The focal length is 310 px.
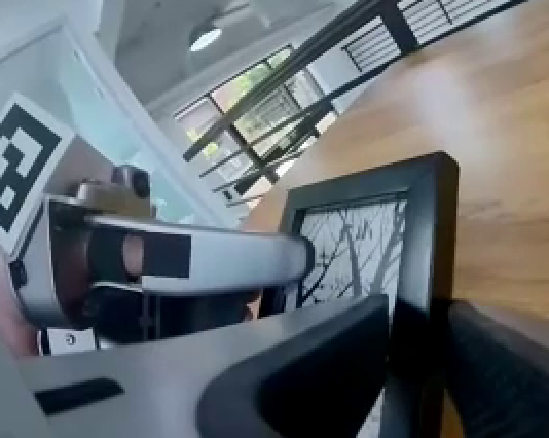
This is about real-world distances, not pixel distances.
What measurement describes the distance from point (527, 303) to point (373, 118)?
42.3 centimetres

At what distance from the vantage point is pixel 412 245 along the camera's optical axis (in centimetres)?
10.7

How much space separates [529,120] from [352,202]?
0.584ft

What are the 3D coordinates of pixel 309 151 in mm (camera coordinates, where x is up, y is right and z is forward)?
(125, 61, 581)

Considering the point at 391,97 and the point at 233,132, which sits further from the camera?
the point at 233,132

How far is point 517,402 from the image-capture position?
58 millimetres

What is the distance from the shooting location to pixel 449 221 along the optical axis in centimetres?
10.1

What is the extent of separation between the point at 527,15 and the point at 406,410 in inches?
24.39

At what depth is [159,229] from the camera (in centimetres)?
15.1

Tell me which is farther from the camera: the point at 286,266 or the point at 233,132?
the point at 233,132

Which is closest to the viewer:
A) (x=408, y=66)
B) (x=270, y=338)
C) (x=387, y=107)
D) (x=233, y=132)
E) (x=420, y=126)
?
(x=270, y=338)

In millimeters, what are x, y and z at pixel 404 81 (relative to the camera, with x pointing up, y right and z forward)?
(263, 233, 519)

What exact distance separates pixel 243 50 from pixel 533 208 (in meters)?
5.846

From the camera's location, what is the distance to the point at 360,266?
0.128m

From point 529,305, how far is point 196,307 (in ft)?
0.544

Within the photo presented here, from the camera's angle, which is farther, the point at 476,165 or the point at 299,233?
the point at 476,165

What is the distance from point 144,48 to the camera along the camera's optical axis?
169.63 inches

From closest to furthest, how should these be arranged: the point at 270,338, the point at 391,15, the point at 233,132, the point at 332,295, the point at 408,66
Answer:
the point at 270,338
the point at 332,295
the point at 408,66
the point at 391,15
the point at 233,132

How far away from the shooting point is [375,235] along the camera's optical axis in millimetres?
122

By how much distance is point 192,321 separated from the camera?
7.21 inches

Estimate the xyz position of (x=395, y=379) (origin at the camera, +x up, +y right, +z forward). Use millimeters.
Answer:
(-61, 39, 106)

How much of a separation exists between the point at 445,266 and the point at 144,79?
5282 mm

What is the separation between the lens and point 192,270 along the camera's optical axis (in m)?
0.151
